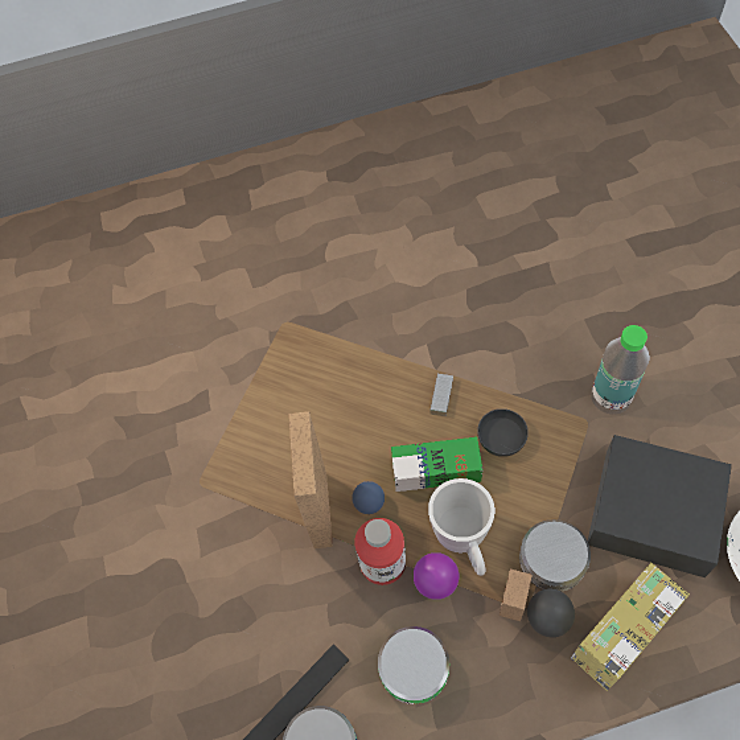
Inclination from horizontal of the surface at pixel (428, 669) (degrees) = 0 deg
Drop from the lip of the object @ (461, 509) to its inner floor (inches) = 2.7 inches
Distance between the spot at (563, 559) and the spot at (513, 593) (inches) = 3.4 inches
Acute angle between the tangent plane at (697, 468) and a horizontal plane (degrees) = 0 deg
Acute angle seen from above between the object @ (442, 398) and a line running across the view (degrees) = 78 deg
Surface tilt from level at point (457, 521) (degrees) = 0 deg
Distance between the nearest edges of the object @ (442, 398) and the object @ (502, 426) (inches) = 1.9 inches
